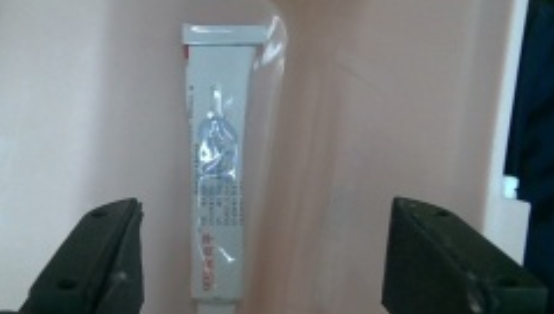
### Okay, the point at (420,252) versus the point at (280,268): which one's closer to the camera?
point at (420,252)

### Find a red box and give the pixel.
not in this picture

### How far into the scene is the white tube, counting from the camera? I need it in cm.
20.0

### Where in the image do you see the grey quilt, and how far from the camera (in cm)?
not visible

